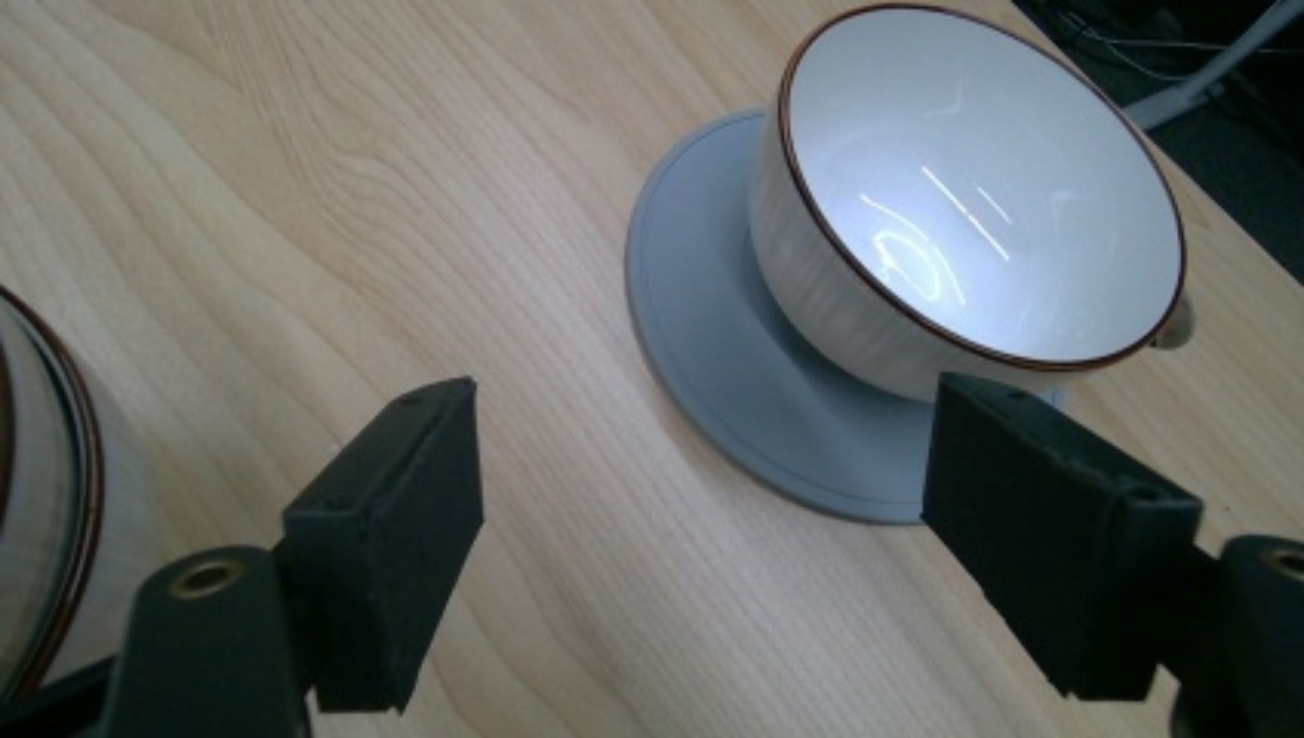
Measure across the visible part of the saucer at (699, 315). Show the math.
True size ≈ 13.4 cm
Edges: (661, 166), (869, 522)
Apparent size = √((869 − 661)² + (522 − 166)²) = 412 px
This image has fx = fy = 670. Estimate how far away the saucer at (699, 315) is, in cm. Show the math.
Depth = focal length × true size ÷ apparent size = 670 × 13.4 ÷ 412 = 21.8 cm
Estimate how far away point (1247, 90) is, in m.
1.74
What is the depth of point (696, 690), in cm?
16.8
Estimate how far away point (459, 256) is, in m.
0.20
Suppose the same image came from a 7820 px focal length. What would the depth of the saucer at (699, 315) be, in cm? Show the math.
Depth = focal length × true size ÷ apparent size = 7820 × 13.4 ÷ 412 = 254.3 cm
